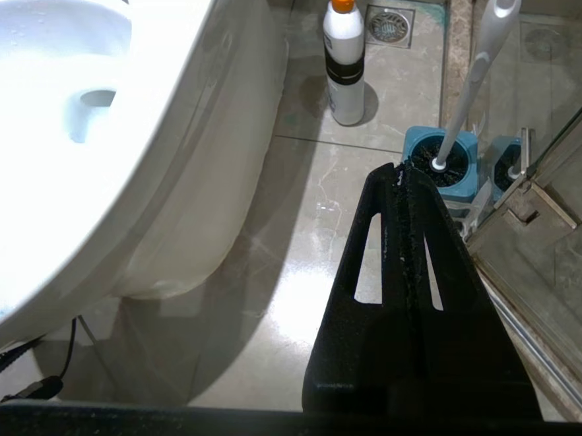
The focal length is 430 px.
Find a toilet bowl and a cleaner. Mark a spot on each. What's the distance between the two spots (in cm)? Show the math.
Toilet bowl: at (109, 62), depth ~ 53.9 cm
Cleaner: at (344, 19), depth ~ 59.7 cm
Offset across the image ~ 30.7 cm
Depth offset = 59.7 - 53.9 = 5.8 cm
Distance = sqrt(offset across the image**2 + depth offset**2) = sqrt(30.7**2 + 5.8**2) = 31.2 cm
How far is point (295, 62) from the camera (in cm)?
86.1
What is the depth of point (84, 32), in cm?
51.5
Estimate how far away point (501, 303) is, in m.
0.64
